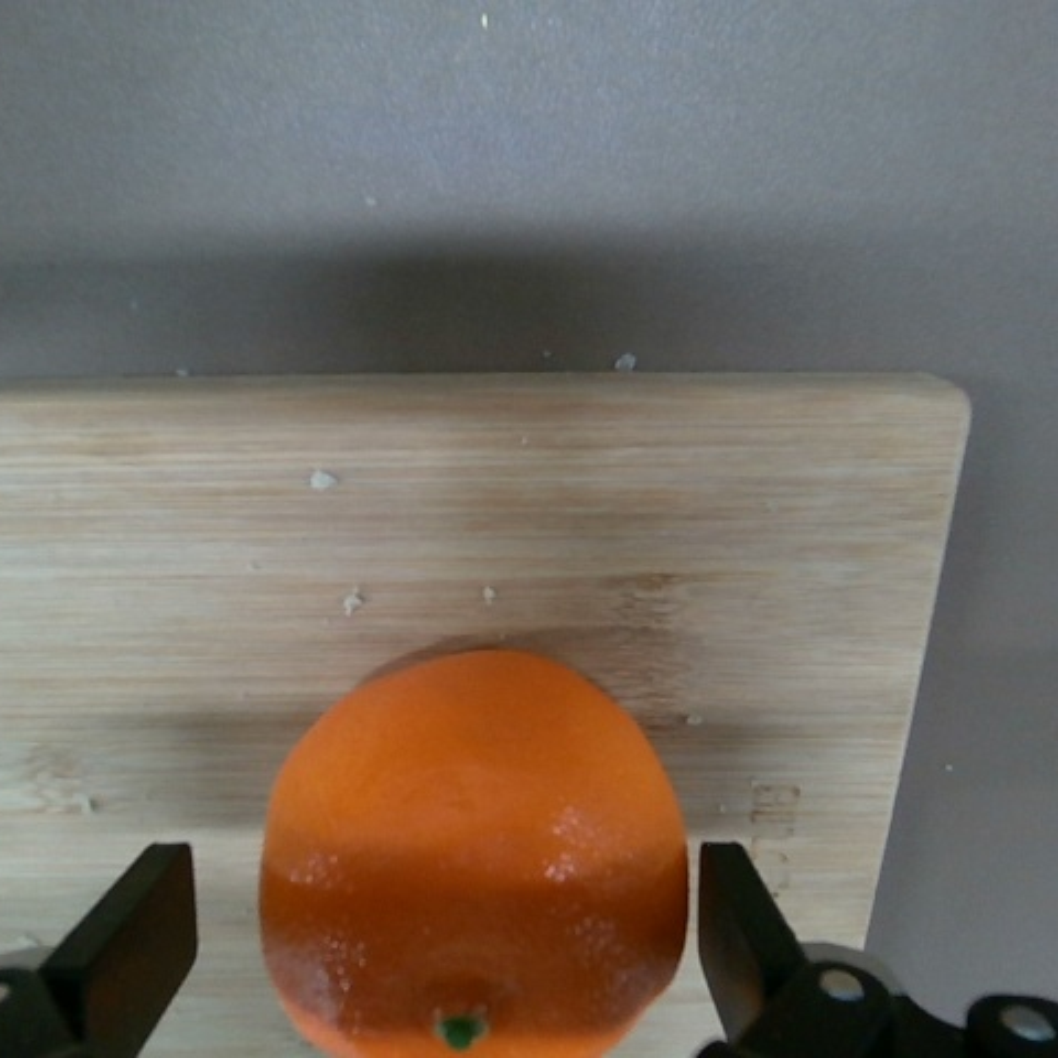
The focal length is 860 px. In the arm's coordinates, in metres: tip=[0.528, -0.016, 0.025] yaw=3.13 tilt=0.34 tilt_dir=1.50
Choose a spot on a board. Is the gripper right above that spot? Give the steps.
Board: at (82, 600)
Where the gripper would land: (459, 755)
Error right in the image ≈ -0.070 m
Error up in the image ≈ 0.047 m
Image right, in the arm's axes = (cos(yaw), sin(yaw)) = (cos(3.13), sin(3.13)) = (-1.000, 0.012)
Image up, in the arm's axes = (-sin(yaw), cos(yaw)) = (-0.012, -1.000)
Move = error right × image right + error up × image up = -0.070 × (-1.000, 0.012) + 0.047 × (-0.012, -1.000) = (0.069, -0.048) m
Target = tip + move = (0.528, -0.016) + (0.069, -0.048) = (0.597, -0.064) m
Length of the move = √(0.069² + (-0.048)²) = 0.084 m
Lined up (within 0.02 m)? 0.084 ≥ 0.02, so no
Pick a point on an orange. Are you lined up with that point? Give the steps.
Orange: at (474, 860)
Where the gripper would land: (459, 755)
Error right in the image ≈ 0.008 m
Error up in the image ≈ 0.030 m (as if seen from straight overhead; perspective puts the point's pixel below the landing spot)
Image right, in the arm's axes = (cos(yaw), sin(yaw)) = (cos(3.13), sin(3.13)) = (-1.000, 0.012)
Image up, in the arm's axes = (-sin(yaw), cos(yaw)) = (-0.012, -1.000)
Move = error right × image right + error up × image up = 0.008 × (-1.000, 0.012) + 0.030 × (-0.012, -1.000) = (-0.008, -0.030) m
Target = tip + move = (0.528, -0.016) + (-0.008, -0.030) = (0.520, -0.046) m
Length of the move = √((-0.008)² + (-0.030)²) = 0.031 m
Lined up (within 0.02 m)? 0.031 ≥ 0.02, so no
